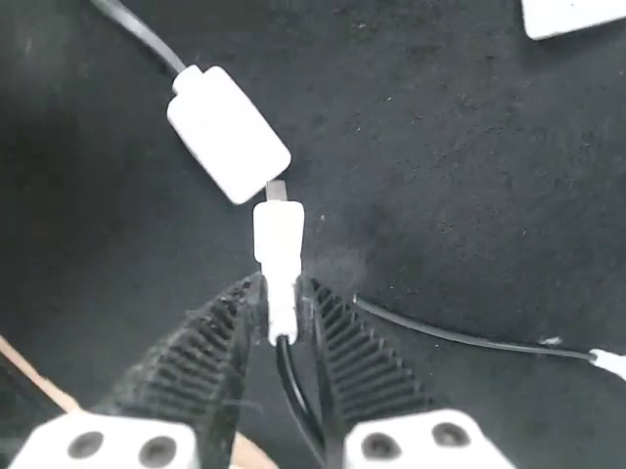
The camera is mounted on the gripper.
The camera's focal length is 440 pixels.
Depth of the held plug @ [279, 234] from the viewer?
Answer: 5.4 in
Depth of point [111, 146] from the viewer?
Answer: 7.7 in
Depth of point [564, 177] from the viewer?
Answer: 8.4 in
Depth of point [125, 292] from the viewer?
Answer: 8.3 in
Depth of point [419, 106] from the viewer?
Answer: 7.9 in
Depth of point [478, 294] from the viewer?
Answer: 8.8 in
